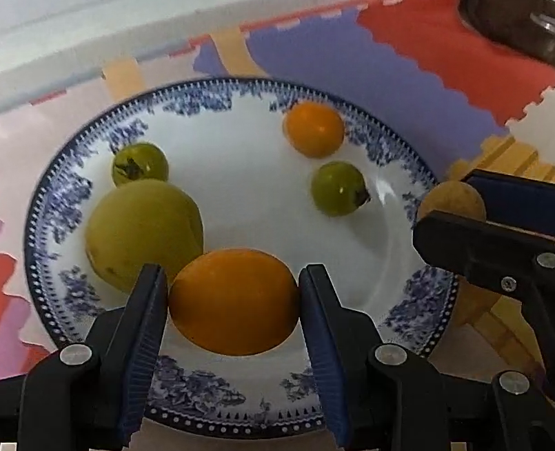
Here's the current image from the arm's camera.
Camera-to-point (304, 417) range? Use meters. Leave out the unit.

0.15

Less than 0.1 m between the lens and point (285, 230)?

No

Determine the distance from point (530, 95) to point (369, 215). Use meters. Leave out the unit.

0.25

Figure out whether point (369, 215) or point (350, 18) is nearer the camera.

point (369, 215)

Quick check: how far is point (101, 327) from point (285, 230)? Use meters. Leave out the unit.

0.13

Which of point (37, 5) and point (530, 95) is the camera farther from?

point (530, 95)

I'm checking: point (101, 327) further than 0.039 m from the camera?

Yes

